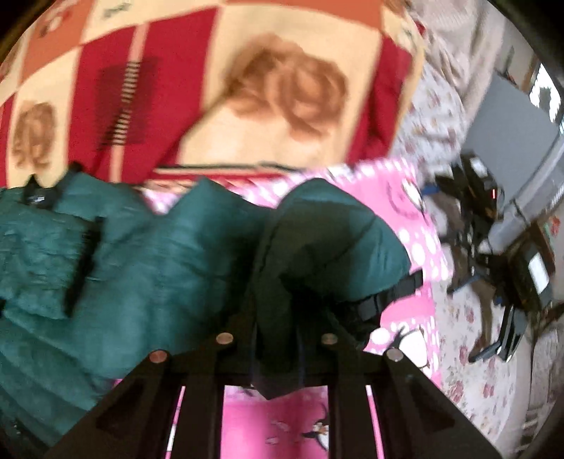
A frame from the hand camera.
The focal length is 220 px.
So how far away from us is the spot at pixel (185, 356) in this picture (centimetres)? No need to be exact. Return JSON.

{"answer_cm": 7}

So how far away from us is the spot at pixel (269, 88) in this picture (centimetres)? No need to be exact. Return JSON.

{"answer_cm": 26}

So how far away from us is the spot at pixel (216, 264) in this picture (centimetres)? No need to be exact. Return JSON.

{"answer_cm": 15}

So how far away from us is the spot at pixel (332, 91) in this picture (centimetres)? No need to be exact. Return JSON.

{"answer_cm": 25}

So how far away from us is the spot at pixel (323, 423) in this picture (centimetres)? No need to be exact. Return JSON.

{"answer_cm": 15}

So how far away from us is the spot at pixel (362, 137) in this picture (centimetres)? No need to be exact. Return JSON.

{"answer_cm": 27}

